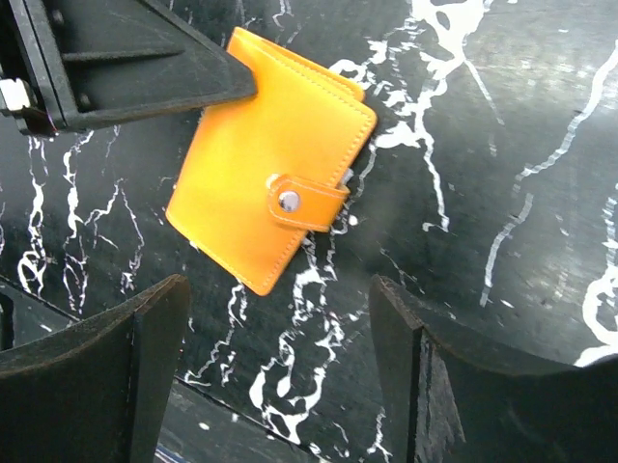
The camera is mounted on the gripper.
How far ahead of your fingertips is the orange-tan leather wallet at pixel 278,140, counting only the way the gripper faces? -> Roughly 7.7 cm ahead of the tips.
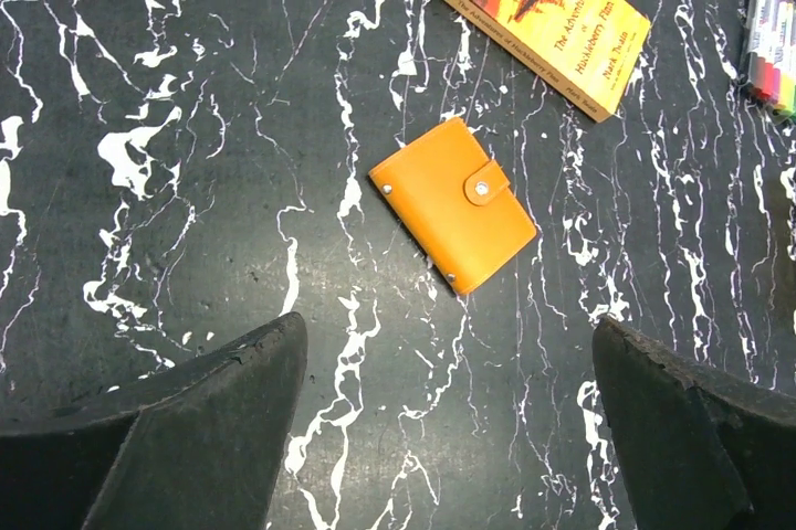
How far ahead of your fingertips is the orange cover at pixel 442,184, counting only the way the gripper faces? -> Roughly 16.8 cm ahead of the tips.
